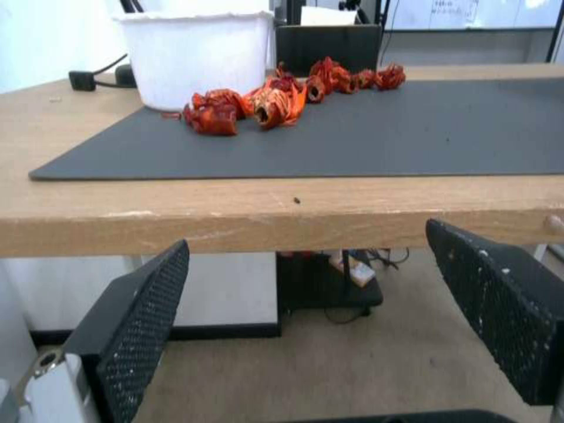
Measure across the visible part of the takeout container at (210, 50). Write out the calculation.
True span ≈ 18.4 cm
Endpoints: (131, 65), (267, 40)
Span in pixels = √((267 − 131)² + (65 − 40)²) = 138 px
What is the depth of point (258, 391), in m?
0.98
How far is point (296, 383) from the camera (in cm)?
99.3
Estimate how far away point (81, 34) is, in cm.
71.8
